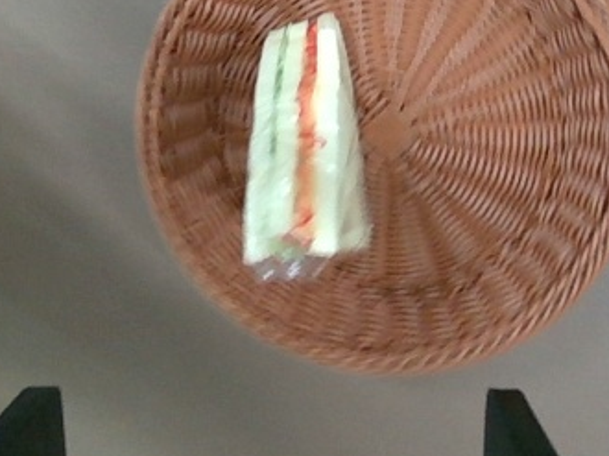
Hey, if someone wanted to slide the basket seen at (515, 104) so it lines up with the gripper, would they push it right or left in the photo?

left

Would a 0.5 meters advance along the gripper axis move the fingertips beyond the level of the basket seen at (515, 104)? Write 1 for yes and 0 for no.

1

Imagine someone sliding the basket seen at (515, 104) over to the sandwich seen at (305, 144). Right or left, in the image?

left

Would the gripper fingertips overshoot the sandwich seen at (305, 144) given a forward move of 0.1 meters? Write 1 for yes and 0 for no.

0

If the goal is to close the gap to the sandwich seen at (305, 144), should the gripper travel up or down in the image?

up

